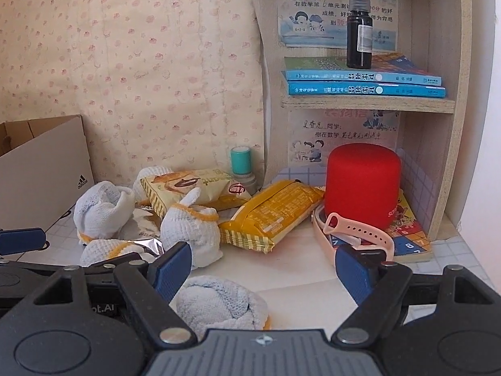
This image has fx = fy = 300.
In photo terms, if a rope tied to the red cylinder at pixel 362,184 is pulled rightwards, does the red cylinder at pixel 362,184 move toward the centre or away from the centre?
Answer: away from the centre
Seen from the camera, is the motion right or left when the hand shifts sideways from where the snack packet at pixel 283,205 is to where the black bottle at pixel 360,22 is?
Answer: right
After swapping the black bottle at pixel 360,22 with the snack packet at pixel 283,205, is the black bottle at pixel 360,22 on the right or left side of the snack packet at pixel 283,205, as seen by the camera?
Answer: left
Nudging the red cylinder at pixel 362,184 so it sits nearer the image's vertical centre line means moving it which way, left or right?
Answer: left
